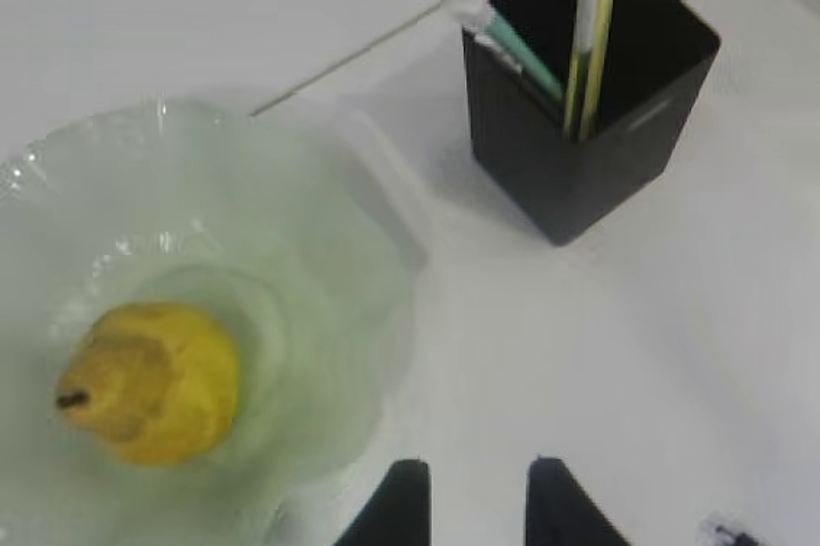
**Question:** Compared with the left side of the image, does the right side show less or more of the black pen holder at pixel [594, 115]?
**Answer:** more

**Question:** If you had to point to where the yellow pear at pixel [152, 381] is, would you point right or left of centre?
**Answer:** left

